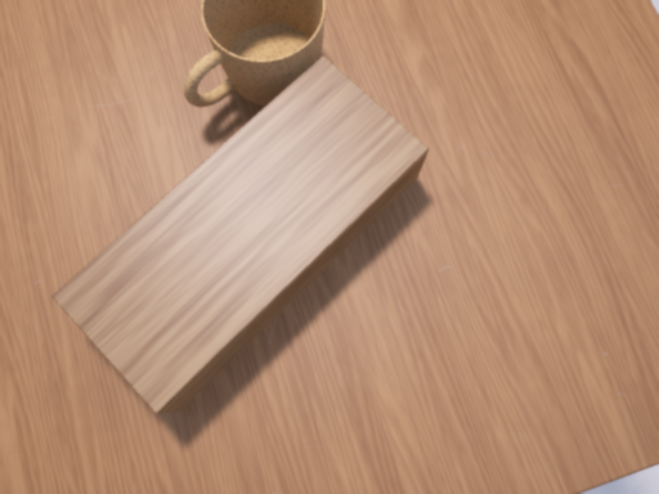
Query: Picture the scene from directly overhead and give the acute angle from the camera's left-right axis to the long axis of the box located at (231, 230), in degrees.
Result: Roughly 45 degrees
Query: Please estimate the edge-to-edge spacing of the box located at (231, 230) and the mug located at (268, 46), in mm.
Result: Roughly 6 mm
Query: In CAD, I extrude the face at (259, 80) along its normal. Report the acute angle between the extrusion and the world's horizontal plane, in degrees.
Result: Roughly 4 degrees
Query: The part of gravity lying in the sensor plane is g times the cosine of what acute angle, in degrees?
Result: Roughly 76 degrees
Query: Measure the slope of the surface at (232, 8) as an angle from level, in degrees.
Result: Roughly 85 degrees
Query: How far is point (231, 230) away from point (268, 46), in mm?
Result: Roughly 183 mm
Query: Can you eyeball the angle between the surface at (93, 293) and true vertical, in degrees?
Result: Roughly 90 degrees
